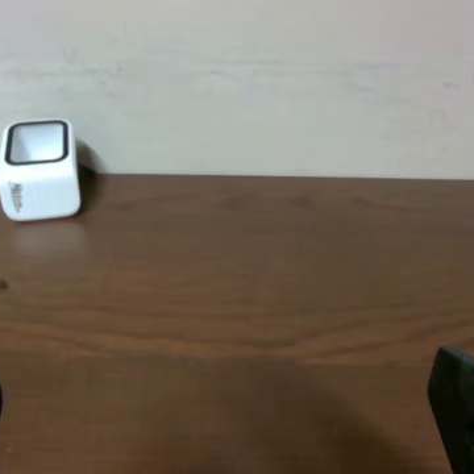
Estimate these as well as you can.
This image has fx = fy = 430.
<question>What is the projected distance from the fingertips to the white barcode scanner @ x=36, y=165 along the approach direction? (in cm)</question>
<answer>Approx. 38.8 cm.</answer>
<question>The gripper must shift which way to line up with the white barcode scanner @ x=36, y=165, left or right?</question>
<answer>Pretty sure it's left.</answer>
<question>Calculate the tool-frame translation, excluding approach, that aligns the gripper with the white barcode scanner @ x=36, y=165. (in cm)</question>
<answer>Shift 19.1 cm left and 5.4 cm down.</answer>
